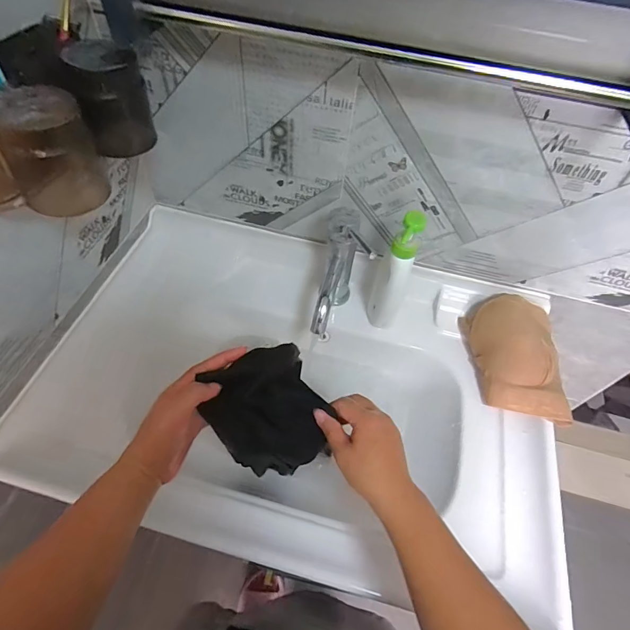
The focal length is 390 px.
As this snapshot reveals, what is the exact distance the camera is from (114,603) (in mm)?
1057

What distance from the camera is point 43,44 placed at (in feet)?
1.37

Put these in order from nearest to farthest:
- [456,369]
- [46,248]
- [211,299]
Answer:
1. [46,248]
2. [456,369]
3. [211,299]

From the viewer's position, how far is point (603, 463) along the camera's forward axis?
1398mm

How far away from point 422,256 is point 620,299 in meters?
0.32

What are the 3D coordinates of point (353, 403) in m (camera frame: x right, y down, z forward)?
(0.042, 0.097, 0.429)

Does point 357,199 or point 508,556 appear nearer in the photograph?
point 508,556

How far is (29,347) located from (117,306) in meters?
0.14

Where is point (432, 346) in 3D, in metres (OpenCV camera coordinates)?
(0.200, 0.054, 0.667)

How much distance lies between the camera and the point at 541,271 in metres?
0.63

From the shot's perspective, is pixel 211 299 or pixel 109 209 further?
pixel 211 299

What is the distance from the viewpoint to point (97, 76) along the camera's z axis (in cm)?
37.8

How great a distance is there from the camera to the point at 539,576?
45.1cm

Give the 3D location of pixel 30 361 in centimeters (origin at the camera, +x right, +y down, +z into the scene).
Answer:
(-38.3, 6.2, 52.8)

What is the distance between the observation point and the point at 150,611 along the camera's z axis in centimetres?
106.6

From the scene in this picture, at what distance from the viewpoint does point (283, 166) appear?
1.935 feet

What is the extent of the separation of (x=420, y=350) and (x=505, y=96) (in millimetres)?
387

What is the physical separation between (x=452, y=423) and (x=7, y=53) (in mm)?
695

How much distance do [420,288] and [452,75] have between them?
341 millimetres

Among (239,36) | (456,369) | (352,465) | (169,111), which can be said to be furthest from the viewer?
(456,369)

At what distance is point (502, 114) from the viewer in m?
0.46

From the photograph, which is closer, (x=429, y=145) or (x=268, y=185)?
(x=429, y=145)

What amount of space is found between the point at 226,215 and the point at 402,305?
0.35 m
